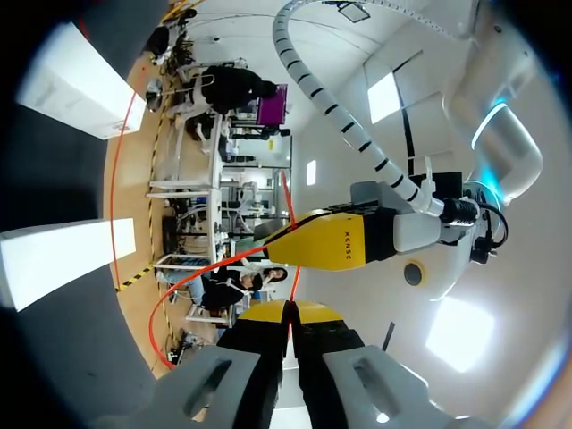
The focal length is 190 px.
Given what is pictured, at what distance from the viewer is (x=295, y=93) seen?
3291mm

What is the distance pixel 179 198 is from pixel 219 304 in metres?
1.51

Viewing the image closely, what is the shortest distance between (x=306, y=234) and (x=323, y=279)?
4.08 meters

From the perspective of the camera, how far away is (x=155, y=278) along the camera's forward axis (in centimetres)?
156.8

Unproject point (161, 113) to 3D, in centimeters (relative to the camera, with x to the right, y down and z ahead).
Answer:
(-143.6, -117.4, 147.9)

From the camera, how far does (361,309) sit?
7.907 ft

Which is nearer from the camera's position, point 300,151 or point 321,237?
point 321,237

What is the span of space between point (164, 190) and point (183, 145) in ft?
3.34

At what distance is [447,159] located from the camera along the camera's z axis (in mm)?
1137

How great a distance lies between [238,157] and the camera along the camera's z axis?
486.3 cm

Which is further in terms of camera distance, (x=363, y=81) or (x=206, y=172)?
(x=206, y=172)

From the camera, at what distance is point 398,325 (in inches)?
63.94

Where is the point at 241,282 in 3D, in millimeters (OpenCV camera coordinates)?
(-579, 757, 2092)

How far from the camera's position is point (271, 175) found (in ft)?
19.39

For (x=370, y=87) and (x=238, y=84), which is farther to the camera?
(x=370, y=87)

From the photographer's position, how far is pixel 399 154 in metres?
1.77

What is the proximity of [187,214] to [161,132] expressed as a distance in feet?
4.16

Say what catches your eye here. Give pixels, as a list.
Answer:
- strap (214, 264)
